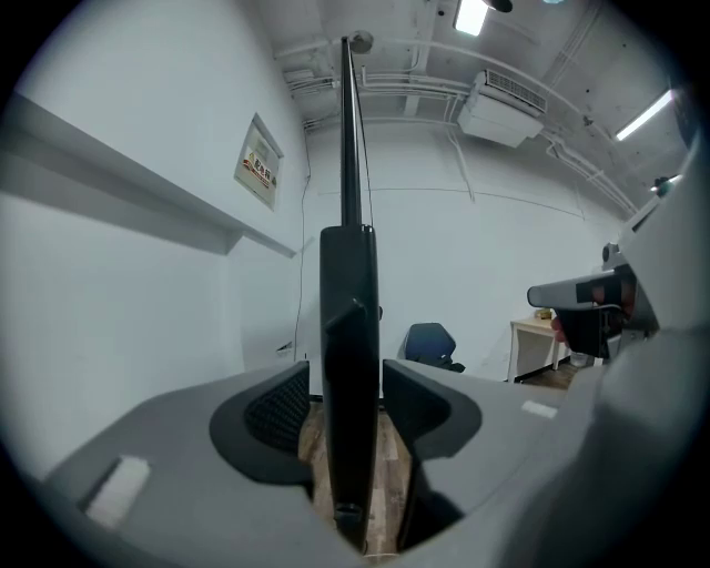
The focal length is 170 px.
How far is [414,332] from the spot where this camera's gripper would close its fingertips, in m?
1.441

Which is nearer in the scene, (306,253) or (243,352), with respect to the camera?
(243,352)

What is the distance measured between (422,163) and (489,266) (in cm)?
134.0

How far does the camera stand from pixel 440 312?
1470 millimetres

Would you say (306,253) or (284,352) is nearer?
(284,352)

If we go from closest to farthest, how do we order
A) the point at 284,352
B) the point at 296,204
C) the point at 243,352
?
the point at 243,352 → the point at 284,352 → the point at 296,204

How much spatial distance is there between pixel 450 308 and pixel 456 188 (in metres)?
1.309

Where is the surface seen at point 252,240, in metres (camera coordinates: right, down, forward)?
(-0.617, -0.254, 0.917)

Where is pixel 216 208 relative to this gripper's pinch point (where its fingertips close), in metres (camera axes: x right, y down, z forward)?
(-0.586, -0.366, 0.449)

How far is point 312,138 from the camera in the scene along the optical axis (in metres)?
1.625

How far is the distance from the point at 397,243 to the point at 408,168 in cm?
89.9

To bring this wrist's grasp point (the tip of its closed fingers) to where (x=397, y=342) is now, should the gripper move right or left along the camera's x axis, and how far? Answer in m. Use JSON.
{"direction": "right", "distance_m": 0.403}

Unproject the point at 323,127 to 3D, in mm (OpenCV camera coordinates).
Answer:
(-358, -1841, 1550)

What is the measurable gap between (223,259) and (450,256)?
1814 millimetres

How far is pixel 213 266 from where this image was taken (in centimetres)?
70.6

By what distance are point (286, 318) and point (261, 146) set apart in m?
1.319

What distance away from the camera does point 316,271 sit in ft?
5.061

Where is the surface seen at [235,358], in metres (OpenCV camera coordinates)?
(-0.652, 0.428, 0.767)

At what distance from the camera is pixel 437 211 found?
5.016 ft

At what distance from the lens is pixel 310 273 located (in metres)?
1.545

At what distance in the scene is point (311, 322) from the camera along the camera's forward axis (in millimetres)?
1507

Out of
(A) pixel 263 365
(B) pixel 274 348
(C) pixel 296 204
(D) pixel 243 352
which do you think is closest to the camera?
(D) pixel 243 352

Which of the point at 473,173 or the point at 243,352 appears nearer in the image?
the point at 243,352

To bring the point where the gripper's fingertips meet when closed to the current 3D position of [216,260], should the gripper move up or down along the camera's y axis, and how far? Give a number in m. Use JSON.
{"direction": "up", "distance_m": 0.167}

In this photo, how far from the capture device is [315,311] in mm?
1513

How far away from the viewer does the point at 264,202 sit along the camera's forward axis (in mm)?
979

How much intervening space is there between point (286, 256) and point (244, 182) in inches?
27.60
